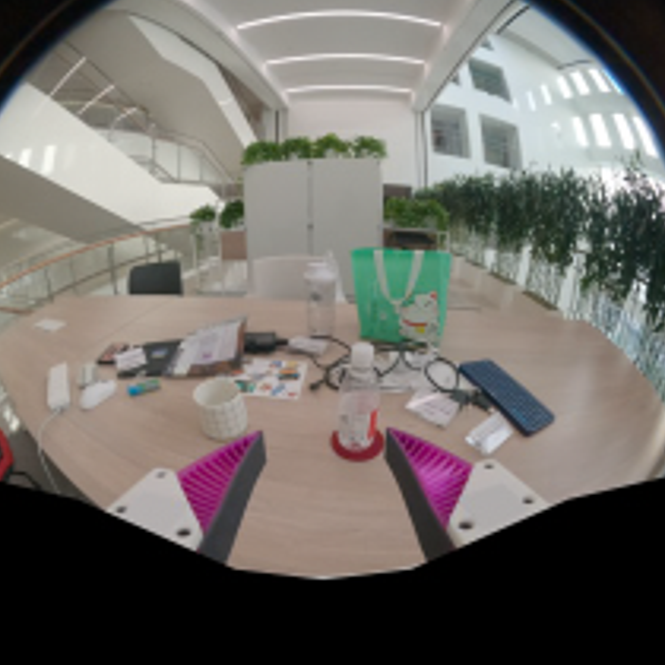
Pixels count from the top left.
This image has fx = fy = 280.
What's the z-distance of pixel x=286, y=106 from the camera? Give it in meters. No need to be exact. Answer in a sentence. Pixel x=286, y=106 is at a depth of 5.85 m.
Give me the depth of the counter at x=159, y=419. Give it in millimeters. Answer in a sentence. From the viewpoint of this photo, the counter at x=159, y=419 is 440 mm away.
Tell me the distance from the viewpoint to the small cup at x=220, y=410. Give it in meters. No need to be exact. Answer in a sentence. Along the camera's viewing axis, the small cup at x=220, y=410 is 0.39 m out.
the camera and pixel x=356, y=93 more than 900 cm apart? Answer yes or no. no
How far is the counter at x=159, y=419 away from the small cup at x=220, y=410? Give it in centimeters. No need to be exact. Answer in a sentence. Going straight from the counter at x=159, y=419 to the small cup at x=220, y=410 covers 18 cm.
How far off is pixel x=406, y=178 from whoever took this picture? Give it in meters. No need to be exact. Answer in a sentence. Measured from the camera, pixel x=406, y=178 is 6.29 m away.
